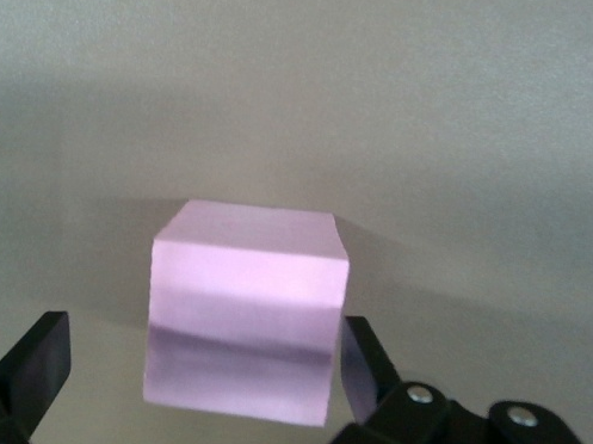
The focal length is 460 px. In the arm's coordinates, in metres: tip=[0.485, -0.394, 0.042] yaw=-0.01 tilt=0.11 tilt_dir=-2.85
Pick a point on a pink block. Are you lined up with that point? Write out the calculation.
Pink block: pixel (248, 284)
Where the gripper would land: (206, 338)
Offset right in the image ≈ 0.017 m
Offset up in the image ≈ 0.027 m
Image right, in the arm's axes = (cos(yaw), sin(yaw)) = (cos(-0.01), sin(-0.01)) = (1.000, -0.010)
Image up, in the arm's axes = (-sin(yaw), cos(yaw)) = (0.010, 1.000)
Move = offset right × image right + offset up × image up = 0.017 × (1.000, -0.010) + 0.027 × (0.010, 1.000) = (0.017, 0.027) m
Target = tip + move = (0.485, -0.394) + (0.017, 0.027) = (0.502, -0.367) m
Length of the move = √(0.017² + 0.027²) = 0.032 m
Lined up (within 0.02 m)? 0.032 ≥ 0.02, so no
